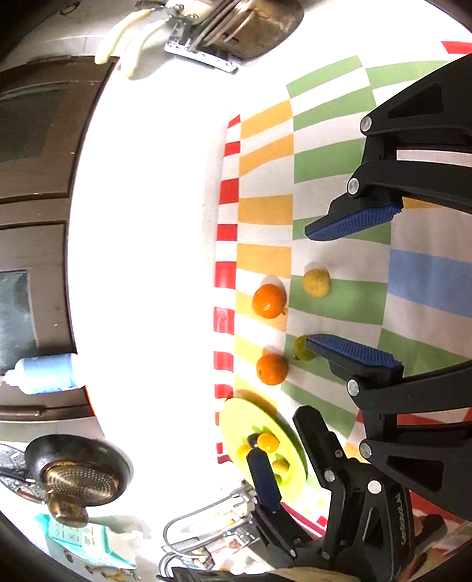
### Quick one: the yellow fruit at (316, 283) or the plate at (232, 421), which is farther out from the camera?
The plate.

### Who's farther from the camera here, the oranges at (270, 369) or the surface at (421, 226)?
The oranges at (270, 369).

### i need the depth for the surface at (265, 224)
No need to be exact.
0.28 m.

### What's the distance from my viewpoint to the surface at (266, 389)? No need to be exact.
0.30 m.

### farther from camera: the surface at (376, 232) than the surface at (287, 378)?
No.

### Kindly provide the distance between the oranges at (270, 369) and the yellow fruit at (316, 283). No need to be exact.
0.12 m.

